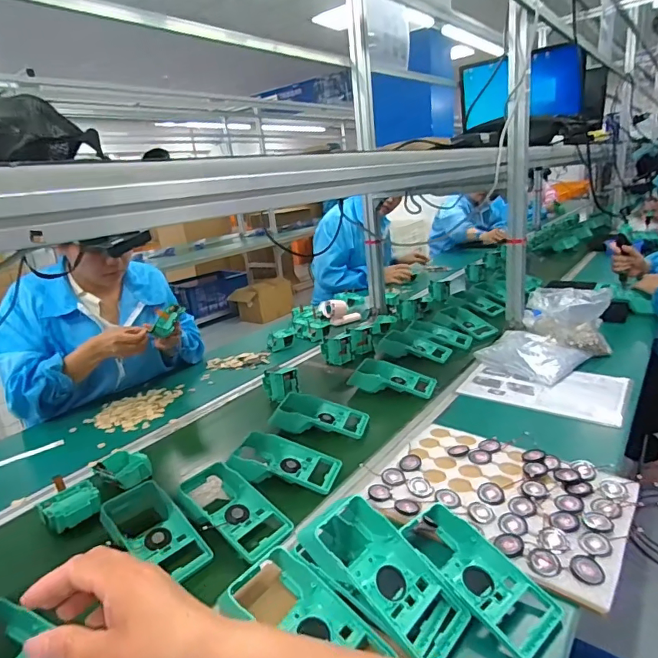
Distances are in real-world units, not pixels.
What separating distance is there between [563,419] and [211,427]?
820 mm

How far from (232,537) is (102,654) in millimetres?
377

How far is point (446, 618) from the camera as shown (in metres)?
0.489

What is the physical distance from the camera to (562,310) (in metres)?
1.090

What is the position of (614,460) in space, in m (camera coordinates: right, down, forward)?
(0.514, 0.237, 0.830)

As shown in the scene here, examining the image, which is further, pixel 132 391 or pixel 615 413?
pixel 132 391

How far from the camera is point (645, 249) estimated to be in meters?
2.430

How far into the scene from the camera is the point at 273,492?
74.8cm

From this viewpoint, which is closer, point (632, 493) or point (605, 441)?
point (632, 493)

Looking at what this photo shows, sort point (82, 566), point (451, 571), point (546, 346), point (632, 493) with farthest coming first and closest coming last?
point (546, 346), point (632, 493), point (451, 571), point (82, 566)

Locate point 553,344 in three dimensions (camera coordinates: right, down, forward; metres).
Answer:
(0.541, 0.038, 1.109)

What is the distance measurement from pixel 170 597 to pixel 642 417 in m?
1.634

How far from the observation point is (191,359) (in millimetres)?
1365

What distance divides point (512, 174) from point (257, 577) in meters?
1.128

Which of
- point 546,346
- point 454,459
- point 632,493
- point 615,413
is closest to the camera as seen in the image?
point 632,493

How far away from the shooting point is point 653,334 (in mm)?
1352

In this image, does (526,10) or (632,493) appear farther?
(526,10)

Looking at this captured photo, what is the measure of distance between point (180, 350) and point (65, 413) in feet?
1.082

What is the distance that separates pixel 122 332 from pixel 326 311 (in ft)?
2.363

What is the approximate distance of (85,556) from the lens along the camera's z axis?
0.309m

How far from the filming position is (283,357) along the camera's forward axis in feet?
4.531

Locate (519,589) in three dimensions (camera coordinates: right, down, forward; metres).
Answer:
(0.209, 0.286, 0.505)

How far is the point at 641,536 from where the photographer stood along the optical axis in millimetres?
1574
